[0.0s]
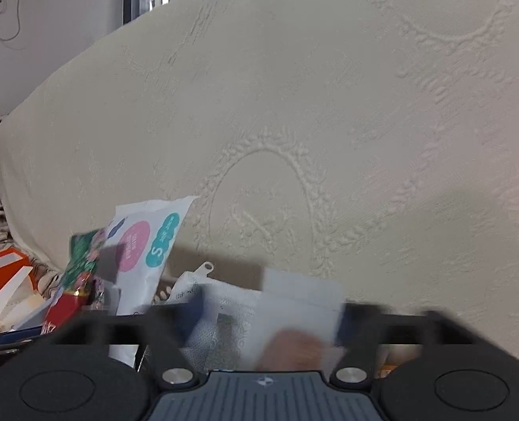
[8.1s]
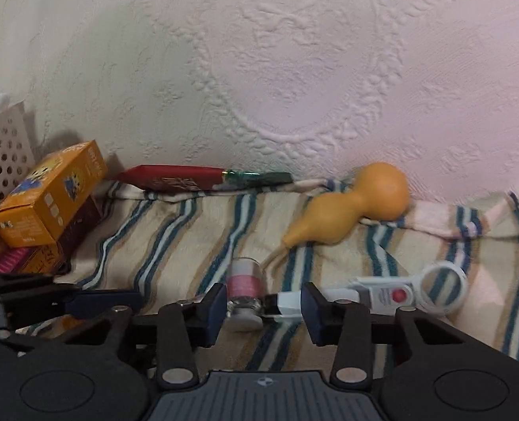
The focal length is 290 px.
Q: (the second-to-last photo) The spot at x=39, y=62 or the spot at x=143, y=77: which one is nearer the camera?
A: the spot at x=143, y=77
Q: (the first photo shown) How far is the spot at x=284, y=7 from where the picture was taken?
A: I'd say 26.3 centimeters.
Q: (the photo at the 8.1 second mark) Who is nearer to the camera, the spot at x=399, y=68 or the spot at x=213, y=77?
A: I'd say the spot at x=399, y=68.
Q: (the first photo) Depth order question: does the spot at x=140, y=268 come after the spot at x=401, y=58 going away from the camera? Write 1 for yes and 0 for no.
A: 0
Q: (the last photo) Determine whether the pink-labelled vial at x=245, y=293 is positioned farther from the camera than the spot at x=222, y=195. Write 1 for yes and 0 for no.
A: 0
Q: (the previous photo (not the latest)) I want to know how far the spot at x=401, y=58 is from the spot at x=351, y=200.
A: Around 13.6 centimeters.
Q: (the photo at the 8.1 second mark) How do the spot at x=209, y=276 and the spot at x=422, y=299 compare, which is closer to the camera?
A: The spot at x=422, y=299 is closer to the camera.
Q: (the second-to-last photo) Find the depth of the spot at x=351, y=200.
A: 24.3 centimeters from the camera.
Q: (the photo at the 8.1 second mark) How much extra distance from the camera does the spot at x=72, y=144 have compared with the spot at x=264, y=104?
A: It's 8.2 centimeters farther away.
